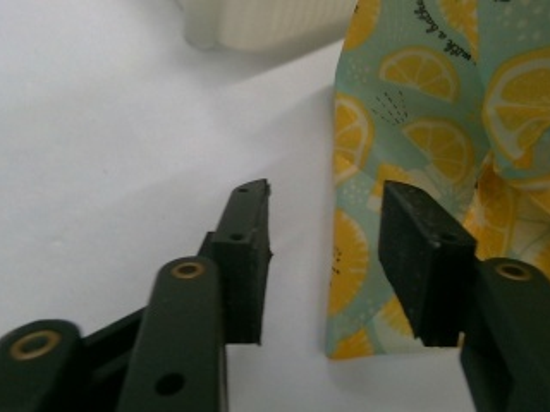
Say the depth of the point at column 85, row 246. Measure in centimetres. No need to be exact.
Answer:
about 13 cm
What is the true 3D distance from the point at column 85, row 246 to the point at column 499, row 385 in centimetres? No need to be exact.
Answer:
about 13 cm
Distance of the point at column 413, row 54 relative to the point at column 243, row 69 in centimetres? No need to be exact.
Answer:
about 8 cm
